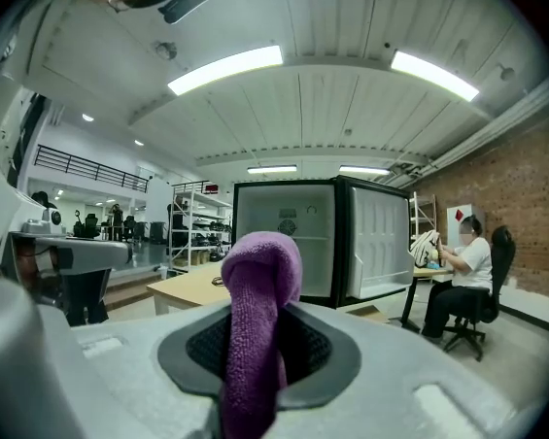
The point at column 365, row 140 is it farther from camera than the point at column 185, row 286?
Yes
Which is nearest the camera out of the point at column 254, row 281 and the point at column 342, row 255?
The point at column 254, row 281
What distance is the point at column 300, row 140 from the camera at? (Unit: meters)
2.67 m
I want to know how far the point at column 274, row 166 is from the camera. (Unit: meters)
3.20 m
How far away from the viewer does the point at column 311, row 156 sit? (Unit: meters)
2.98 m
